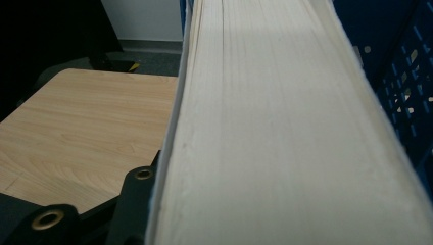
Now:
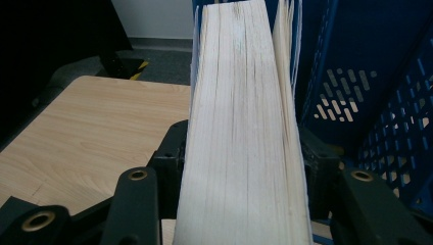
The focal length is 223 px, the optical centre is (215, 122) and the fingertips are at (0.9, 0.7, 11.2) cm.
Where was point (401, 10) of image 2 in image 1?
out of view
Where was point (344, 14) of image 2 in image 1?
out of view
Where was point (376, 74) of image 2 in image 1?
[370, 49]
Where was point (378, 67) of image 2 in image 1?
[372, 41]
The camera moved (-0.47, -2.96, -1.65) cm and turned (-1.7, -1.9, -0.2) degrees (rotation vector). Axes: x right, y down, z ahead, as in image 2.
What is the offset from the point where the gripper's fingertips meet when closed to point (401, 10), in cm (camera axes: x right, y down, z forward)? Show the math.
Match in image 1: out of view, so can't triangulate
Depth by eye ≈ 18.4 cm
Right of the camera ≈ 15.5 cm
Down from the camera ≈ -9.3 cm
From the fingertips = (right, down, depth) - fingertips = (15.5, -9.3, 18.4) - (0.9, 0.7, 11.2) = (14.6, -10.0, 7.2) cm
Would closing now pinch that exact spot? no
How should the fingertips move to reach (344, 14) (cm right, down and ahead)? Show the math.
Match in image 1: out of view, so can't triangulate
Depth by eye ≈ 19.8 cm
Right of the camera ≈ 11.6 cm
Down from the camera ≈ -9.7 cm
From the fingertips = (right, down, depth) - fingertips = (11.6, -9.7, 19.8) - (0.9, 0.7, 11.2) = (10.7, -10.4, 8.6) cm
Would closing now pinch that exact spot? no
